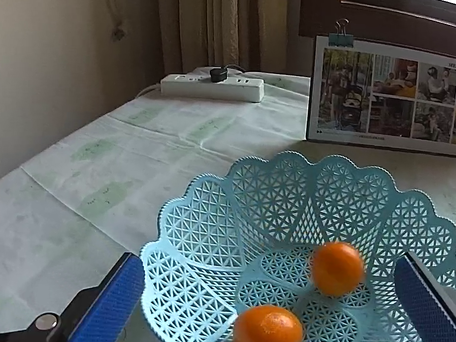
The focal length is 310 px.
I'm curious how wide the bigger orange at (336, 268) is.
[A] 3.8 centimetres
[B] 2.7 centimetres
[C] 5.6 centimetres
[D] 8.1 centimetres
A
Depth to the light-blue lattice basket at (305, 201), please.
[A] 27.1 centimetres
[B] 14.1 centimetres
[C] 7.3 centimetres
A
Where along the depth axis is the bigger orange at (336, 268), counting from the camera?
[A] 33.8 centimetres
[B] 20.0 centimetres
B
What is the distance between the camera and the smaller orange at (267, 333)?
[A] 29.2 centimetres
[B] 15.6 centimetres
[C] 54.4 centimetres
B
